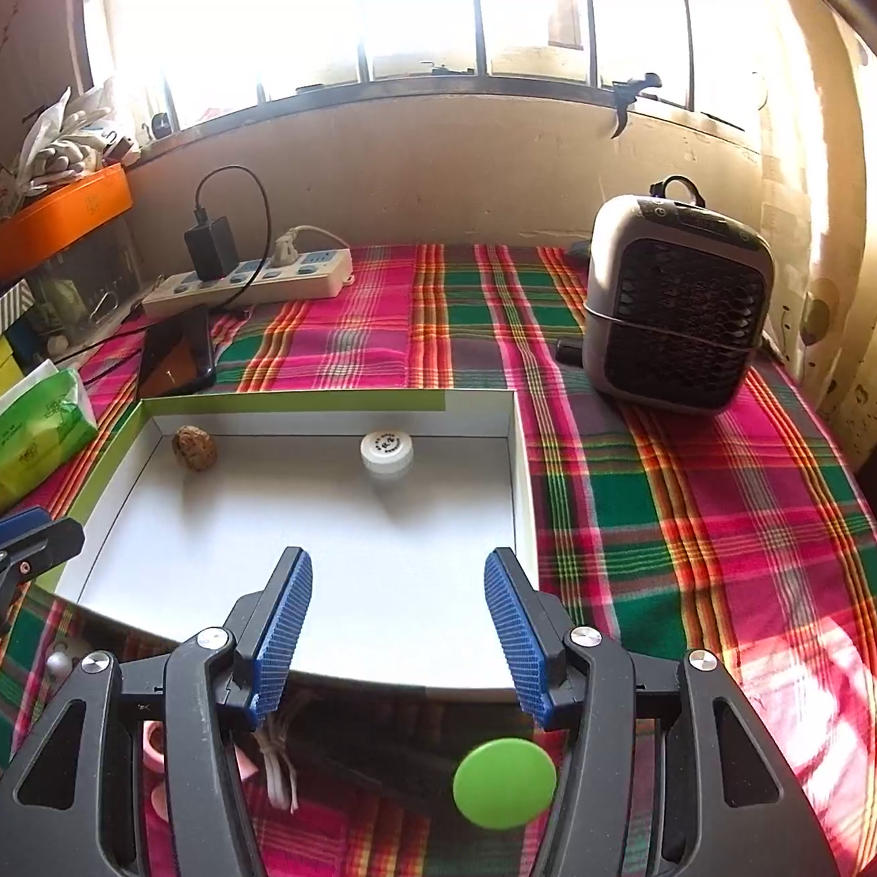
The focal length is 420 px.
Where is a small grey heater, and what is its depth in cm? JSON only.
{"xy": [676, 304], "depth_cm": 17.8}
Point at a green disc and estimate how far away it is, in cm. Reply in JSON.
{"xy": [504, 780], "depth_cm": 9.7}
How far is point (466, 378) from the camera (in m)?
0.28
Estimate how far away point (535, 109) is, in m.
0.34
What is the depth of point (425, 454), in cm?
22.8
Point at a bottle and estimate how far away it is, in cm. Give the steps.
Location: (387, 453)
Endpoints: (361, 454), (413, 454)
Size in pixels = 413 − 361 = 52 px
Real size ≈ 2.6 cm
Distance from the camera = focal length × real size / size in pixels = 420 × 2.6 / 52 = 21.0 cm
